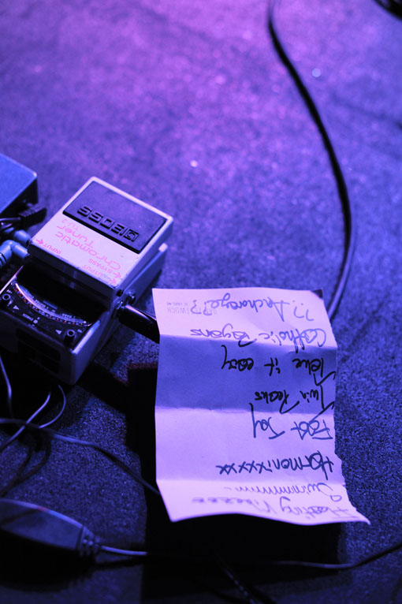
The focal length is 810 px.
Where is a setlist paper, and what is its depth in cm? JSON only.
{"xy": [247, 406], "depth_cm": 62.0}
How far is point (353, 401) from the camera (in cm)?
66.7
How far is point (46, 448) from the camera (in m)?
0.599
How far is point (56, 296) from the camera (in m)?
0.610
